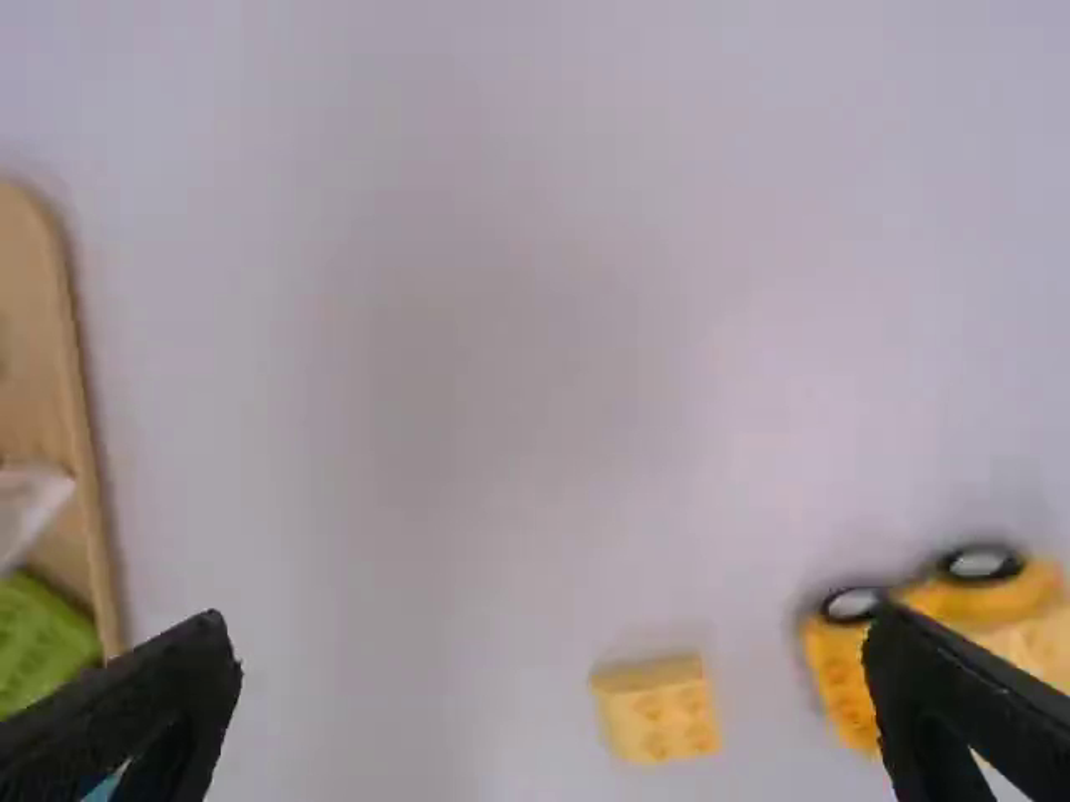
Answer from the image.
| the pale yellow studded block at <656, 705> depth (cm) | 26.2 |
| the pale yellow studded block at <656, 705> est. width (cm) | 4.5 |
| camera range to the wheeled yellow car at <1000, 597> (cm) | 23.8 |
